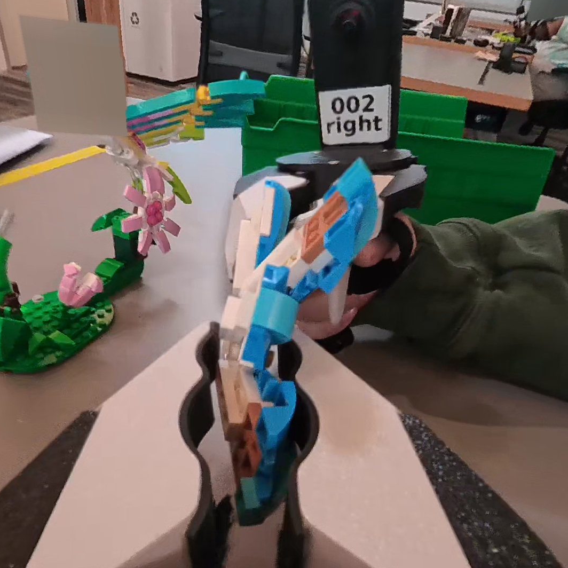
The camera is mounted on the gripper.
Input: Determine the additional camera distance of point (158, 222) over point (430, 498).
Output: The gap is 0.260 meters.
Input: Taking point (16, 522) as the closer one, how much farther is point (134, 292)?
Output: Something like 0.273 meters.
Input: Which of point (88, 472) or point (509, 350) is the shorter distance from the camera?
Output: That's point (88, 472).
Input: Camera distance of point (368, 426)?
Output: Close to 0.089 meters.
